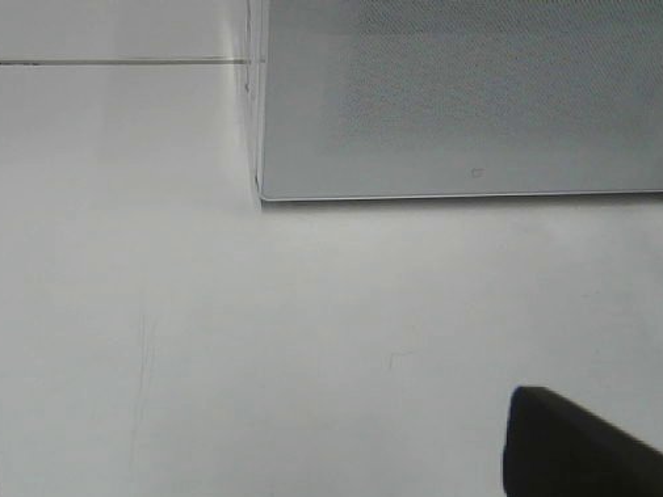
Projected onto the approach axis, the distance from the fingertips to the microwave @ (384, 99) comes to 390 mm.
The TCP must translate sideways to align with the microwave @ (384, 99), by 102 mm to the right.
